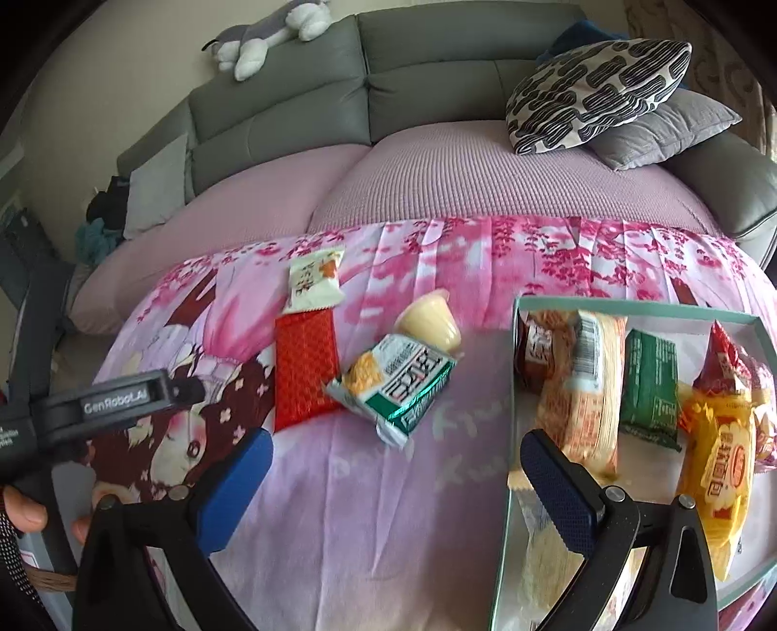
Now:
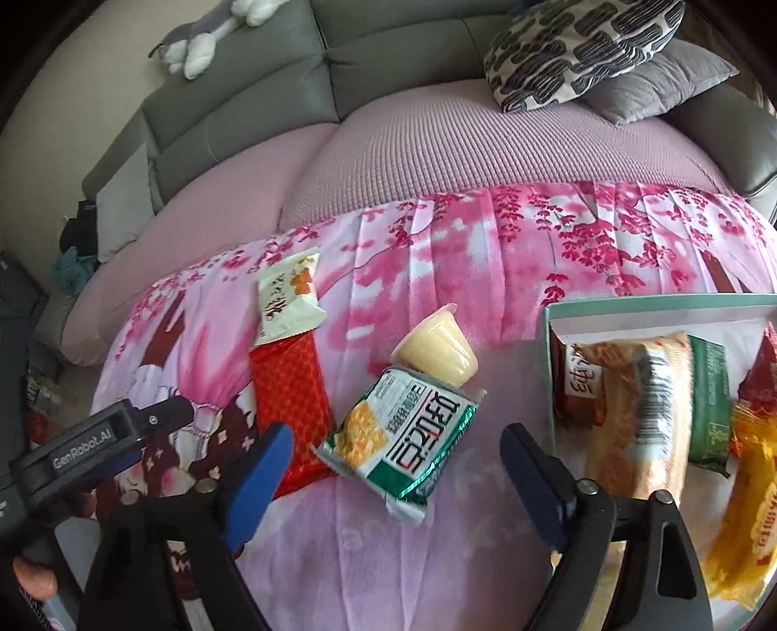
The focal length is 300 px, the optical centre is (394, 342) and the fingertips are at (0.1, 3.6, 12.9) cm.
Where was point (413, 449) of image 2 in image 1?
[403, 386]
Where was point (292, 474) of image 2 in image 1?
[299, 411]
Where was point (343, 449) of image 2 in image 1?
[348, 382]
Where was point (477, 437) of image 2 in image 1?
[454, 392]
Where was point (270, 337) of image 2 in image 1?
[295, 308]
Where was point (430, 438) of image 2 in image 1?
[417, 380]
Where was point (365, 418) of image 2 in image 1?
[369, 363]
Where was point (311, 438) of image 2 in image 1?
[320, 383]
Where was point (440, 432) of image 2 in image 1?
[425, 376]
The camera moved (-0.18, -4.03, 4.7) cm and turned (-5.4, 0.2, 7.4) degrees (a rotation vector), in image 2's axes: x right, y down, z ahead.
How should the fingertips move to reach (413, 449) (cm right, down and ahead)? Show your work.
Match in image 1: (403, 386)
Lens distortion: small
Corrected for the turn = (403, 386) rotated by (5.4, -0.2, -7.4) degrees = (406, 356)
Disparity in y = 356 - 449 = -93 px
Pixels from centre = 356 - 342 = 14 px
Depth = (focal length * move down - pixels from centre * move ahead) / disparity = (300 * (-4.03) - 14 * 4.7) / (-93) = (-1209 - 65.8) / (-93) = -1274.8 / (-93) = 13.7 cm
Right of the camera ≈ 0.9 cm
Down from the camera ≈ 5.2 cm
Offset = (right, down, depth) - fingertips = (0.9, 5.2, 13.7) - (0.1, 3.6, 12.9) = (0.8, 1.6, 0.8) cm
If I closed now, would that point be between the fingertips? maybe
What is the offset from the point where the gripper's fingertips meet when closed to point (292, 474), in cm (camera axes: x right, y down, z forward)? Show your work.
Match in image 1: (299, 411)
Lens distortion: too large to triangulate
Depth by eye ≈ 15.7 cm
Right of the camera ≈ -6.0 cm
Down from the camera ≈ 7.8 cm
Offset = (right, down, depth) - fingertips = (-6.0, 7.8, 15.7) - (0.1, 3.6, 12.9) = (-6.1, 4.2, 2.8) cm
If I closed now, would that point be between the fingertips? no
